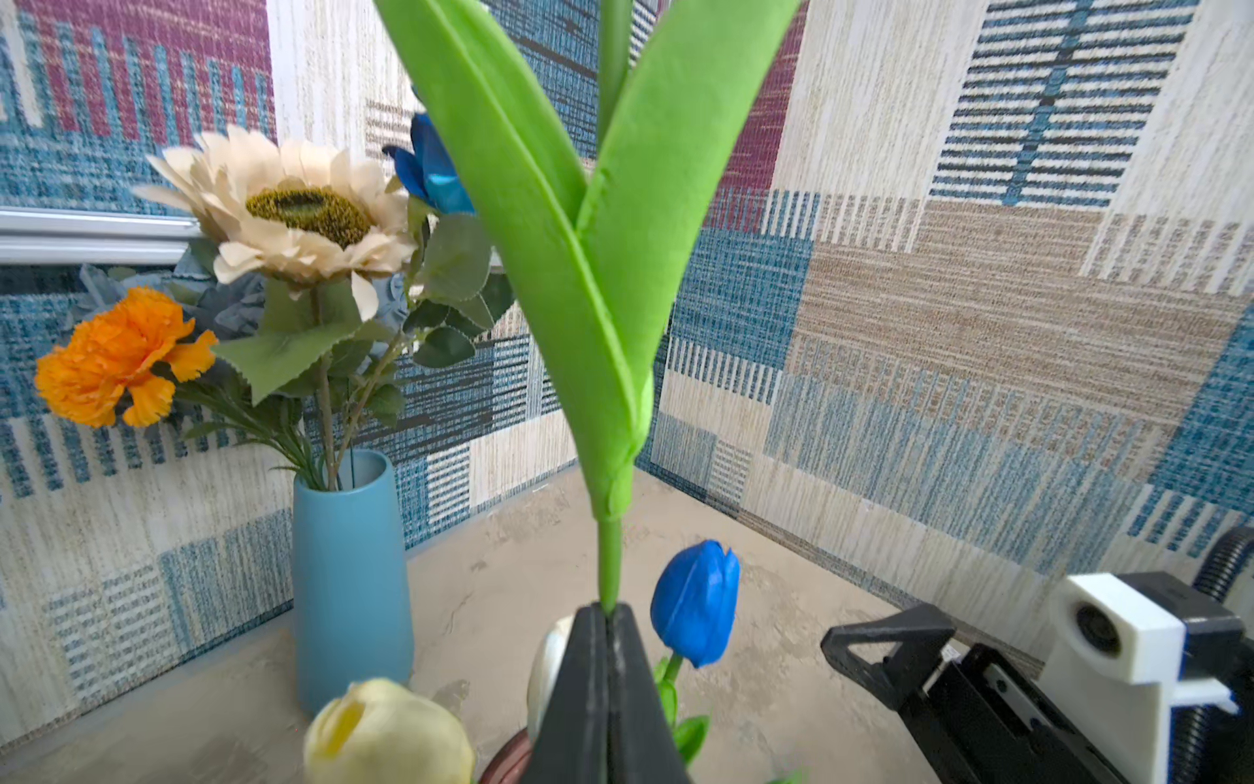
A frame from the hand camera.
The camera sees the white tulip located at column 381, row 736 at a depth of 10 cm.
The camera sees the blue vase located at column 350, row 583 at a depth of 36 cm.
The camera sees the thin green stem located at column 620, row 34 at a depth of 7 cm.
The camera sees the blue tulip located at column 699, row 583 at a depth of 17 cm.
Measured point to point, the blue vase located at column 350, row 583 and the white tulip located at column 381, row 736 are 31 cm apart.
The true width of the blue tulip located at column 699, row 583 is 3 cm.
